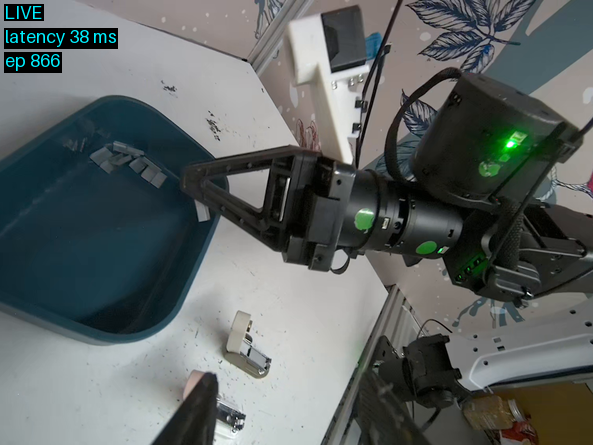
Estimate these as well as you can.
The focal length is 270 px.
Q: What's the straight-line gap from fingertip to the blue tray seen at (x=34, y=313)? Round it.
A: 18 cm
